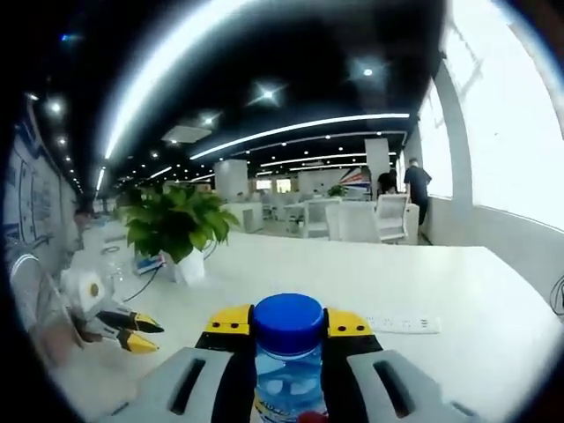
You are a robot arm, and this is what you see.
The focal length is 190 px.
For the bottle at (x=288, y=352) versus the point at (x=349, y=218), the deeper object is the point at (x=349, y=218).
The additional distance from the camera to the point at (x=284, y=77), beyond the point at (x=264, y=279), is 165.4 cm.
The depth offset of the point at (x=180, y=273) relative to the point at (x=352, y=345) is 44.7 cm.
Seen from the camera, the point at (x=367, y=249) lies at a depth of 78.2 cm.
The photo places the point at (x=254, y=191) at a depth of 513.0 cm.
Taking depth into account, the bottle at (x=288, y=352) and the point at (x=254, y=191) are 520.3 cm apart.
The straight-line distance between the point at (x=367, y=249) and the point at (x=264, y=279) is 48.1 cm.
The point at (x=284, y=77) and the point at (x=349, y=218) are 232.3 cm apart.
